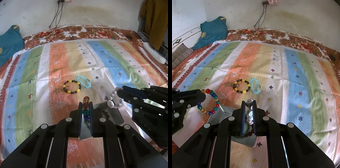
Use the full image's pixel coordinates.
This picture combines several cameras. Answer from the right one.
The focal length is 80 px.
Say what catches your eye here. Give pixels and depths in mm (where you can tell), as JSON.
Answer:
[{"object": "shiny metal tray", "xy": [219, 109], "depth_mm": 221}, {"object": "light blue bead bracelet", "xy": [255, 85]}, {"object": "green bangle", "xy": [246, 130]}, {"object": "multicoloured glass-bead bracelet", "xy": [208, 102]}, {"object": "yellow-and-dark-brown bead bracelet", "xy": [242, 85]}, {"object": "striped bedspread", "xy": [295, 77], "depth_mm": 382}]

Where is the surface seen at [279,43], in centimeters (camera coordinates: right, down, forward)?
(23.3, -38.3, 66.4)

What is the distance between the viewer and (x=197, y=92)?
0.105 meters

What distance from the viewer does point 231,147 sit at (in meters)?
0.177

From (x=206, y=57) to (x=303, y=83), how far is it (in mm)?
682

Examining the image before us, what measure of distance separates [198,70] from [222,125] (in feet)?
1.641

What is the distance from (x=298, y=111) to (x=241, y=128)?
275mm

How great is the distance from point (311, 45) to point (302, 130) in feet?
2.772

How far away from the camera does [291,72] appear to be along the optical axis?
402mm

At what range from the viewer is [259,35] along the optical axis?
2.448ft

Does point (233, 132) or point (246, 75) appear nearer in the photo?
point (233, 132)

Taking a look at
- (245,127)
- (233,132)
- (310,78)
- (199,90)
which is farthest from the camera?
(310,78)

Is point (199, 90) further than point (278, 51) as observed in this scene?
No

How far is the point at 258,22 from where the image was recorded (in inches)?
29.90

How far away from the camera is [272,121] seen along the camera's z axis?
0.243ft

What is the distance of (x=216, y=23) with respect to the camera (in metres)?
0.750

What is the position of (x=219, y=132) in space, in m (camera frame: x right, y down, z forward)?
(-0.032, 0.042, 0.055)

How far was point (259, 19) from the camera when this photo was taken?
721 millimetres
